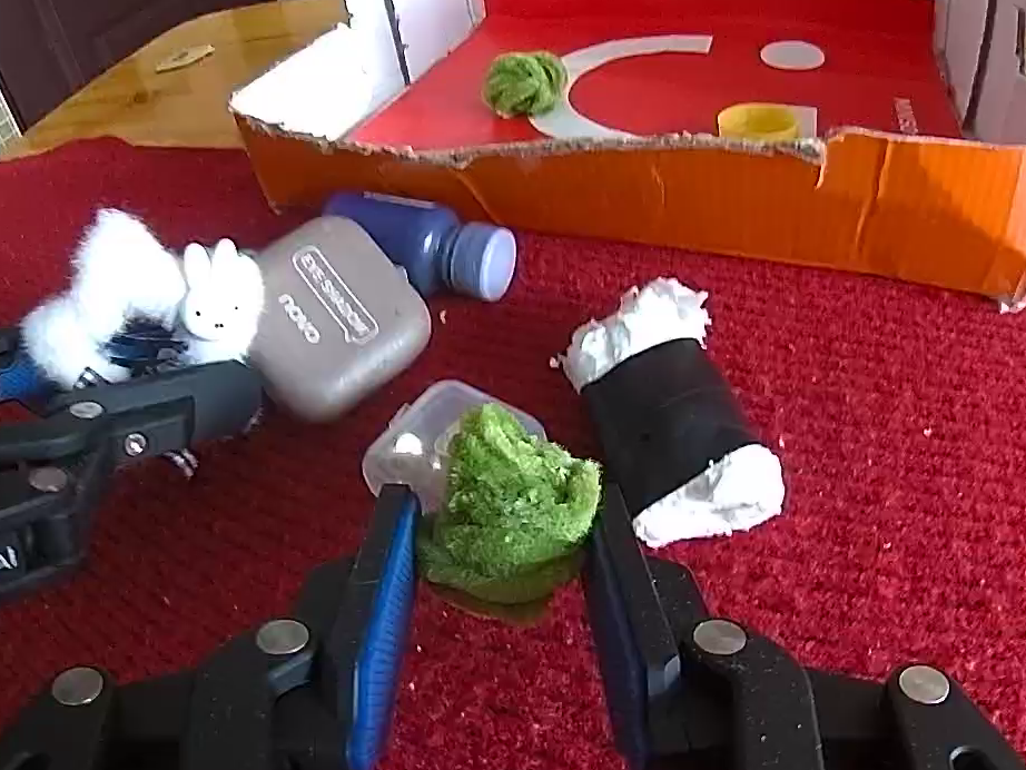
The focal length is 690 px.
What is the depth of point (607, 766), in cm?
10.5
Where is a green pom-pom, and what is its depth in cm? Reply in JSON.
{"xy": [512, 501], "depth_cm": 10.7}
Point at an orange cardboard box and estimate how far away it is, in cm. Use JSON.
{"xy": [668, 200], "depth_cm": 18.0}
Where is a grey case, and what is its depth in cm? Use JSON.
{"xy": [339, 317], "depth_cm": 16.9}
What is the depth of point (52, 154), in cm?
39.3
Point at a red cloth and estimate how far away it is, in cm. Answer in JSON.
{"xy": [1002, 512], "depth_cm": 12.1}
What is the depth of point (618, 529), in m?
0.101
